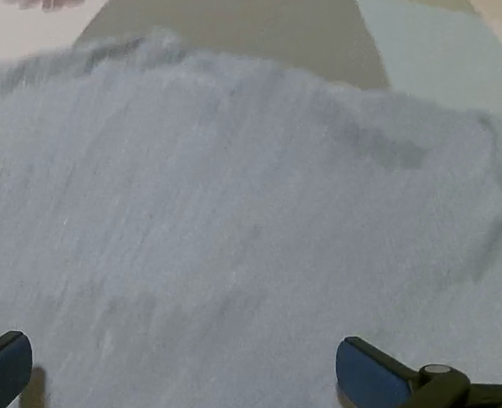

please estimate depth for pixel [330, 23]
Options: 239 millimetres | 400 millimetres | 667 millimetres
400 millimetres
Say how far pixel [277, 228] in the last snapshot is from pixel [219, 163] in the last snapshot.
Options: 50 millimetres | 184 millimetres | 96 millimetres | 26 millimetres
50 millimetres
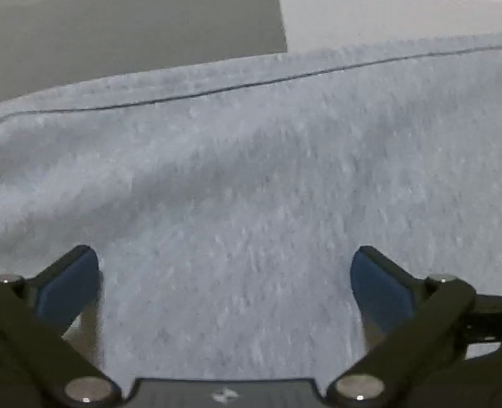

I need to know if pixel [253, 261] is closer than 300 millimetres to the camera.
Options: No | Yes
Yes
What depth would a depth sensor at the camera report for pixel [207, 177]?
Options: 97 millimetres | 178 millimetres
178 millimetres
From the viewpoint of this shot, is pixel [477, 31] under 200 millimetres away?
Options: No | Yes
No
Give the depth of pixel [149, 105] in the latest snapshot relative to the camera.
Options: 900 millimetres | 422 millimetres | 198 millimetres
198 millimetres
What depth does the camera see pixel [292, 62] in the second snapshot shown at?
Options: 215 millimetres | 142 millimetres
215 millimetres
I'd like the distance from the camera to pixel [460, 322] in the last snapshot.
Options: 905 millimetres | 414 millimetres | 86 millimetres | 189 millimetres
86 millimetres
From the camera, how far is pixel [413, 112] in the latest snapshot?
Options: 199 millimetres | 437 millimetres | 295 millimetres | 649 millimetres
199 millimetres
